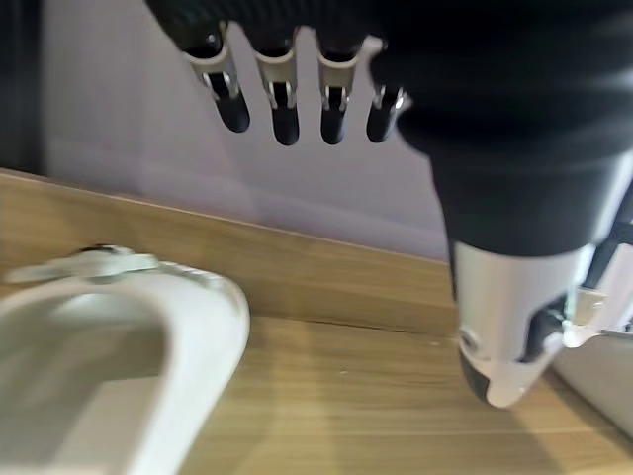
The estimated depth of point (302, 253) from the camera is 307 millimeters.
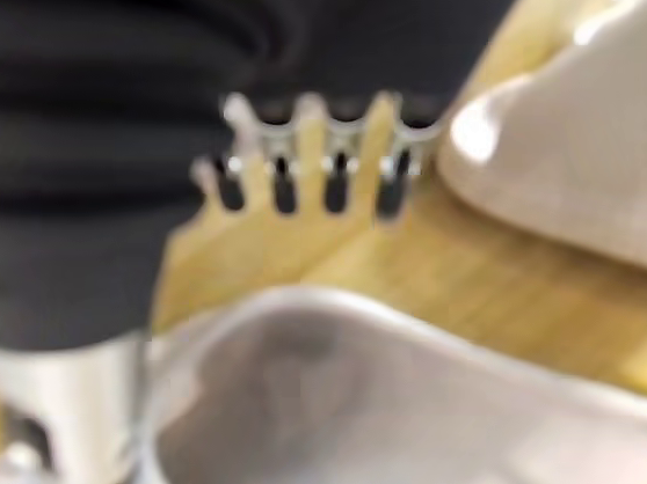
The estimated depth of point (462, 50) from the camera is 78 millimeters.
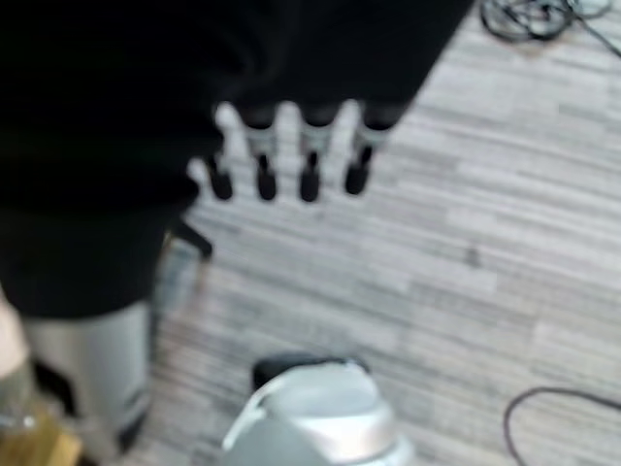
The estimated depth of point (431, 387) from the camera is 496 millimeters.
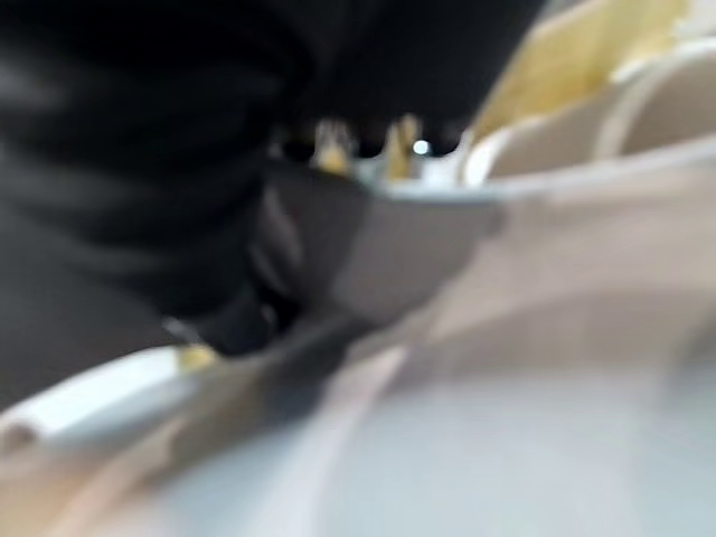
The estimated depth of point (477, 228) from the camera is 109 millimeters.
